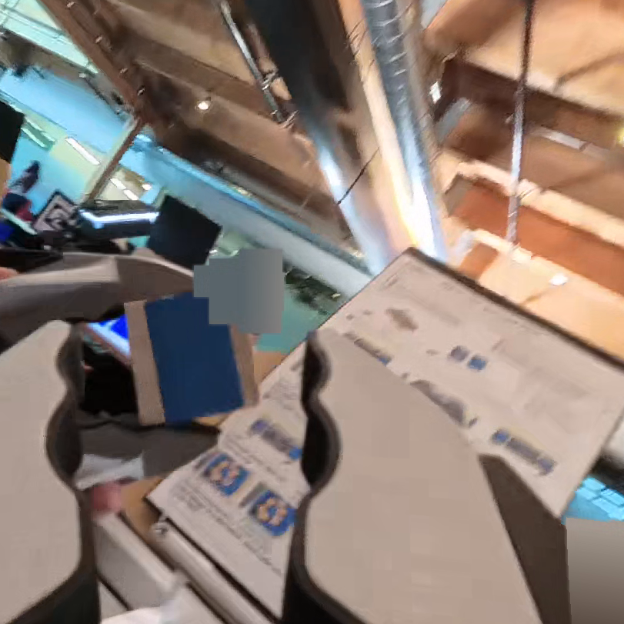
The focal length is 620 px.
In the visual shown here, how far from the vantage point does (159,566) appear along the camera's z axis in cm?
79.9

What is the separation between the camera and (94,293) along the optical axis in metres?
0.205

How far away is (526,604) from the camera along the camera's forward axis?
7.4 centimetres

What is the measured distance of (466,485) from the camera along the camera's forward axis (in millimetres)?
92

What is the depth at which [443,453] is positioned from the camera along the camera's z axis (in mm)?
97

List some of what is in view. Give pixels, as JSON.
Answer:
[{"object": "stand", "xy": [439, 394]}]
